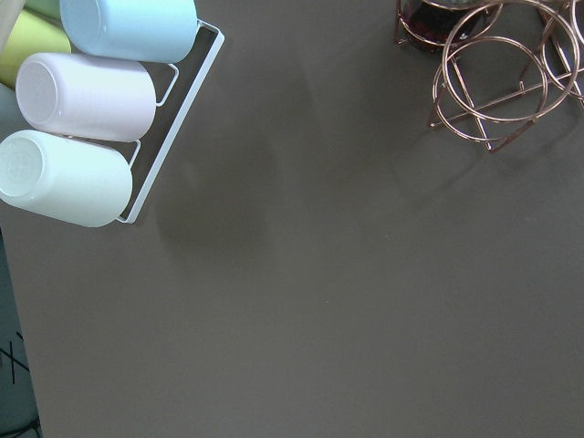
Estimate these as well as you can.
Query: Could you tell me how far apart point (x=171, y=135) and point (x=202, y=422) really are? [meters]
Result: My estimate is 0.303 m.
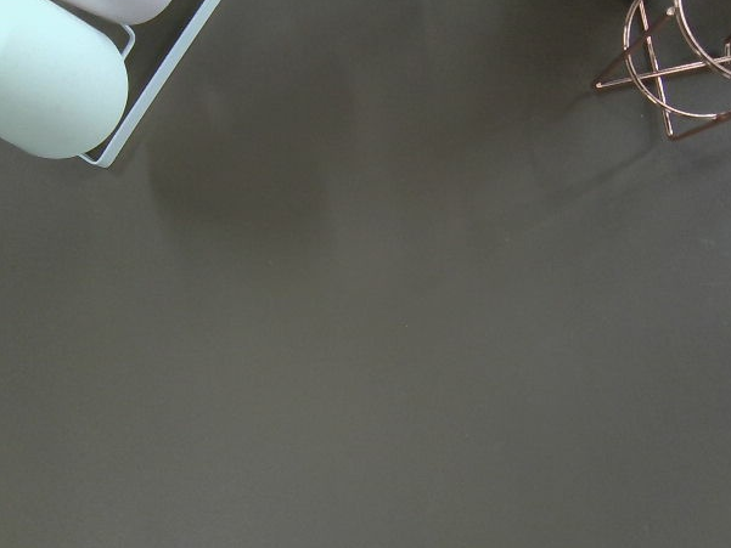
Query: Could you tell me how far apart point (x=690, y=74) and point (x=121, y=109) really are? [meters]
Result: My estimate is 0.348 m.
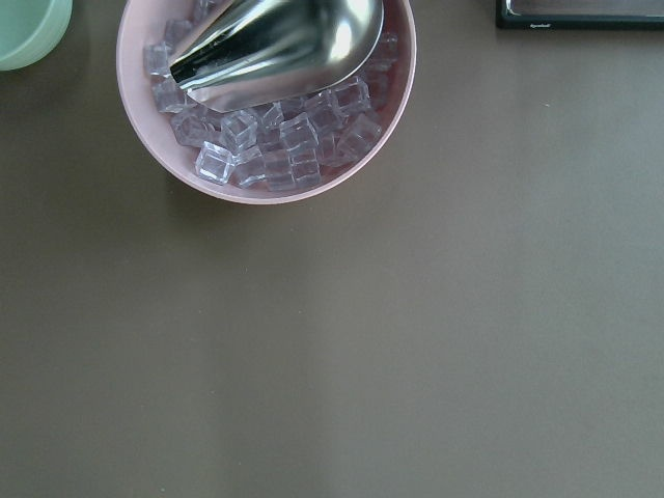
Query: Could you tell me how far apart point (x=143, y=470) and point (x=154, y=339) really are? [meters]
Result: My estimate is 0.116 m.
